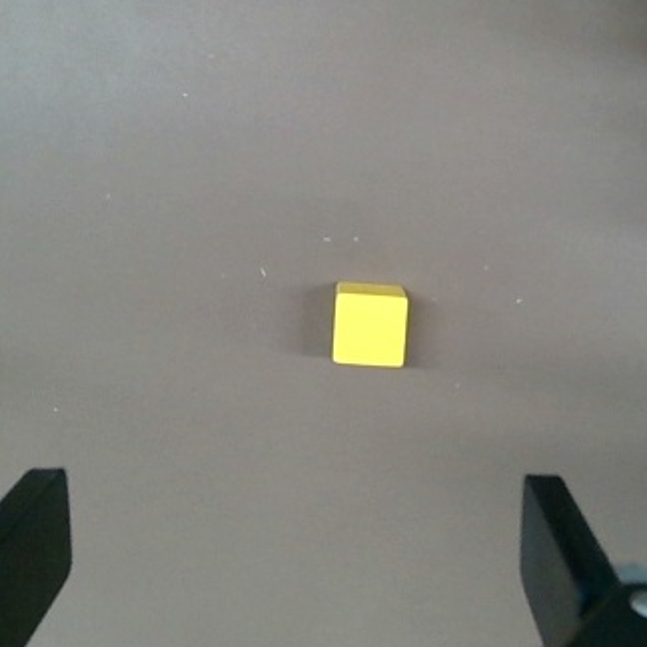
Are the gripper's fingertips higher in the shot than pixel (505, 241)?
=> No.
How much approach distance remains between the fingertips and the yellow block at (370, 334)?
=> 366 millimeters.
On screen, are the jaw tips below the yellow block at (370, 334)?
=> Yes.
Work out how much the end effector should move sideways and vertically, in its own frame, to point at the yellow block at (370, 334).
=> Aligning the claw with the yellow block at (370, 334) in the tool frame takes 25 millimeters right and 67 millimeters down.
